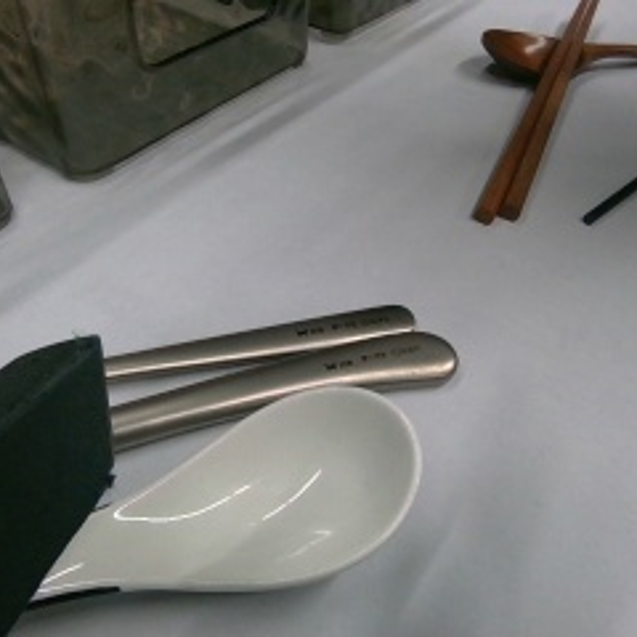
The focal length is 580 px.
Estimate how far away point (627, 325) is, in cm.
19.4
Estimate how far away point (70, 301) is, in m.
0.18
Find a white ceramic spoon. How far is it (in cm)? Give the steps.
Pixel: (285, 502)
Edge pixels: (102, 589), (413, 433)
Size in pixels = sqrt((413 - 102)**2 + (589 - 433)**2) = 348 px
Physical size ~ 7.2 cm
Distance = focal length * physical size / size in pixels = 580 * 7.2 / 348 = 12.0 cm
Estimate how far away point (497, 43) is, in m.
0.30
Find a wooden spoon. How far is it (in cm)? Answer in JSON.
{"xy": [518, 49], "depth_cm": 30.0}
